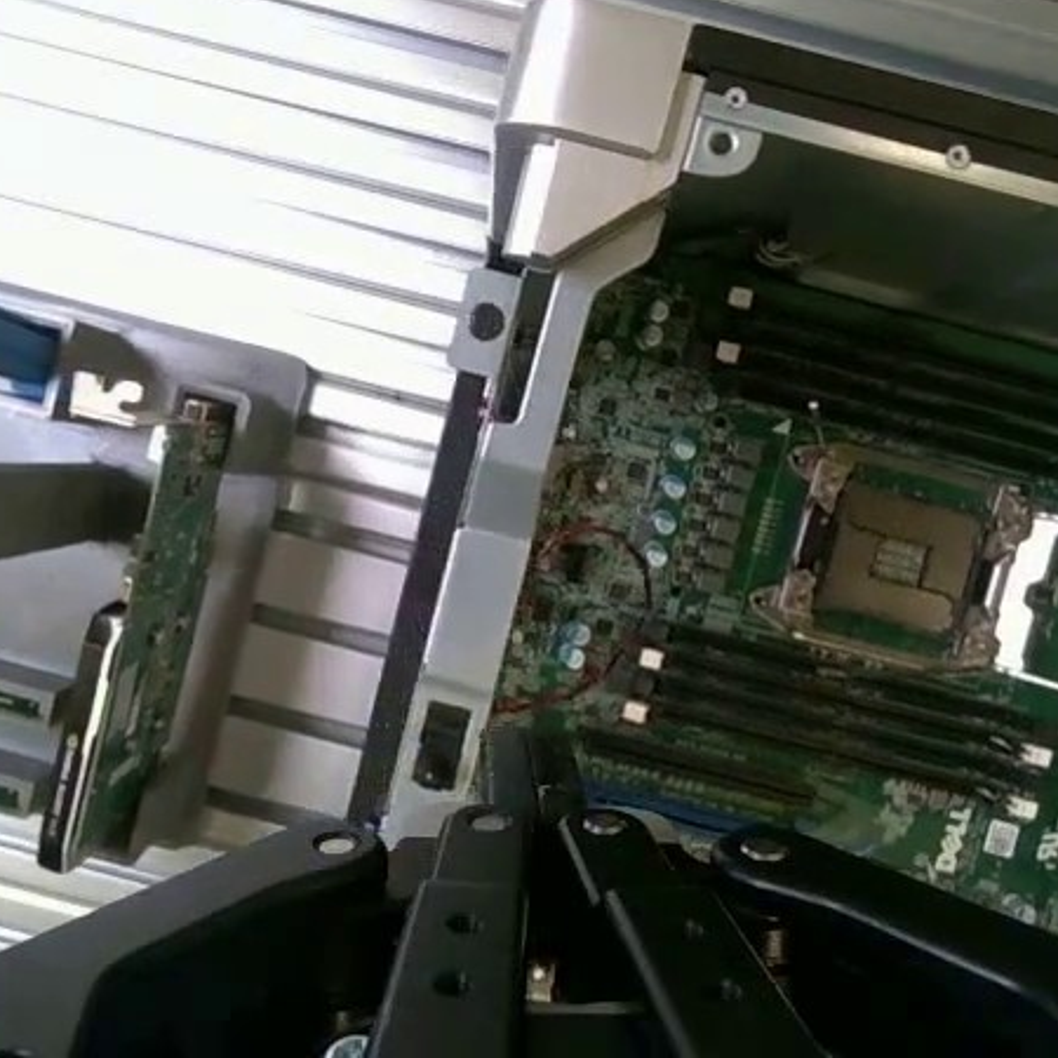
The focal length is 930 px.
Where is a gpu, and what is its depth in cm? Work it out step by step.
Pixel: (156, 614)
Edge pixels: (79, 862), (205, 399)
Apparent size = √((205 − 79)² + (862 − 399)²) = 480 px
Physical size ≈ 16.3 cm
Distance = focal length × physical size ÷ apparent size = 930 × 16.3 ÷ 480 = 31.6 cm
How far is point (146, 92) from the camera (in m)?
0.374
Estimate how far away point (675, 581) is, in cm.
35.3
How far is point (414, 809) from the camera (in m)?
0.207
